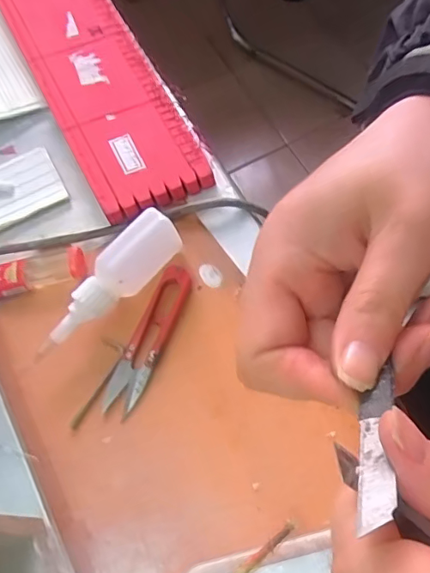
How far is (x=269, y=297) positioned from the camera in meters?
0.156

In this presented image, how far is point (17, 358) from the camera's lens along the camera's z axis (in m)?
0.345

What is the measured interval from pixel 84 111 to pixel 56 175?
0.169 feet

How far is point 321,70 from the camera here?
1.505 metres

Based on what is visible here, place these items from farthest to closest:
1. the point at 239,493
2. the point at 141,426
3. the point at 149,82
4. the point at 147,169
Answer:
the point at 149,82, the point at 147,169, the point at 141,426, the point at 239,493

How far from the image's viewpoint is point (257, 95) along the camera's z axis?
1366 mm

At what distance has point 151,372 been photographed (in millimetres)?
318

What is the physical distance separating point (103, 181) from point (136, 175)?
0.022 metres

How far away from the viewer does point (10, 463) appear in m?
0.291

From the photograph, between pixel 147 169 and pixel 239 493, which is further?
pixel 147 169

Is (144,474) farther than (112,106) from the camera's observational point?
No

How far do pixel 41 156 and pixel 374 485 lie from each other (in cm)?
37.6

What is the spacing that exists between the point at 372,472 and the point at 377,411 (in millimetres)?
24

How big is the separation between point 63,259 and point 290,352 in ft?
0.807

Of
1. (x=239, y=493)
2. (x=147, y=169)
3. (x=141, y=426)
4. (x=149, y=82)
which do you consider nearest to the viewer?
(x=239, y=493)

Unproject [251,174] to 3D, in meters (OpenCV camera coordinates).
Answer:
(0.111, -0.257, 1.302)

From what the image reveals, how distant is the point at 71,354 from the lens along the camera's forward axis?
13.37 inches

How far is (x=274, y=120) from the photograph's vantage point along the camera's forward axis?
1297 millimetres

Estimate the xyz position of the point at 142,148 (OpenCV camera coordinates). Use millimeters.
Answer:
(-43, -90, 394)

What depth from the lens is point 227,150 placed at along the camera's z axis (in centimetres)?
126.7

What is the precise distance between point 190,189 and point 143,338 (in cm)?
11.6

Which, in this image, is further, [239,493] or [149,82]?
[149,82]

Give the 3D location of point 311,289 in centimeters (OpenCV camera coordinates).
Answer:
(3.3, 0.2, 16.1)
